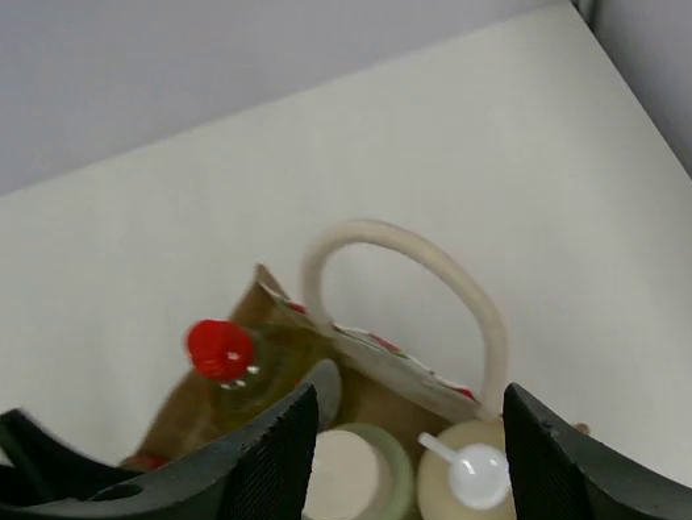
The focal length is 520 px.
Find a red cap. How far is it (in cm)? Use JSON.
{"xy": [220, 348], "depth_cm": 24.6}
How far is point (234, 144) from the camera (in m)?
0.557
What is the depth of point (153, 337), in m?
0.480
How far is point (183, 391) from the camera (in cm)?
29.2
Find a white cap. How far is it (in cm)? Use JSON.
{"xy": [349, 487], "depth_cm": 26.0}
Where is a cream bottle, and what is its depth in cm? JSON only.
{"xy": [466, 503], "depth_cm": 24.2}
